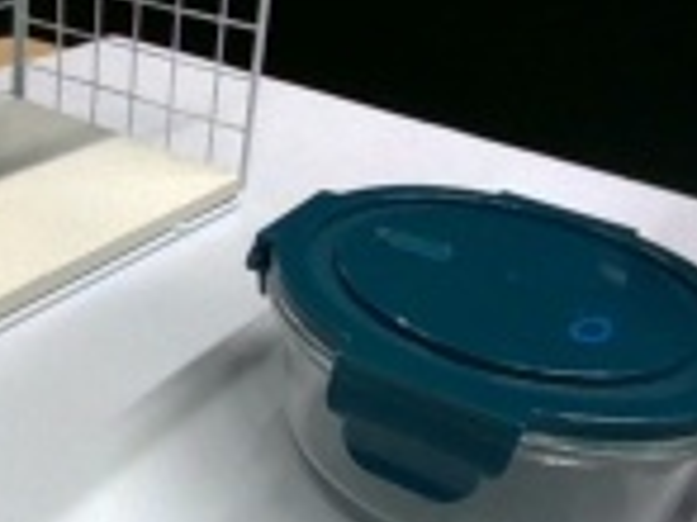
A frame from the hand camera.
the spot at pixel x=225, y=173 further than 20 centimetres from cam
Yep.
distance from camera to the container seen at x=514, y=372? Roughly is fine.
30 centimetres.
camera to the spot at pixel x=457, y=448 distance pls
Roughly is fine.
28 centimetres.
From where this photo was taken, how far away is the spot at pixel x=642, y=410? Roughly is fine.
29 centimetres.
